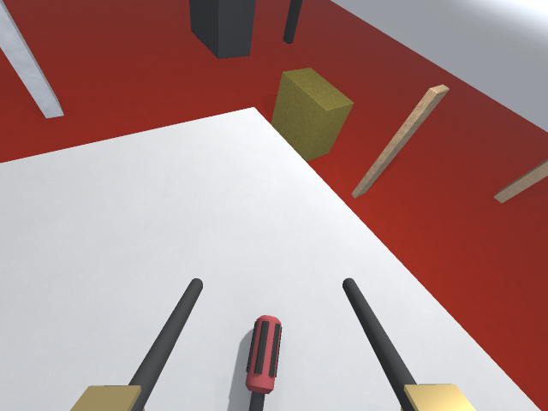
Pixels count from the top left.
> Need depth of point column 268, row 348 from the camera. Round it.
0.17 metres
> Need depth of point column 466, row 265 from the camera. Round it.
1.44 metres
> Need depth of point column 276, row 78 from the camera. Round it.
2.28 metres
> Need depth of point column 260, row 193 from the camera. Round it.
0.28 metres
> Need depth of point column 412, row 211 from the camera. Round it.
1.61 metres
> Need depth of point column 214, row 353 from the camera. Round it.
0.18 metres
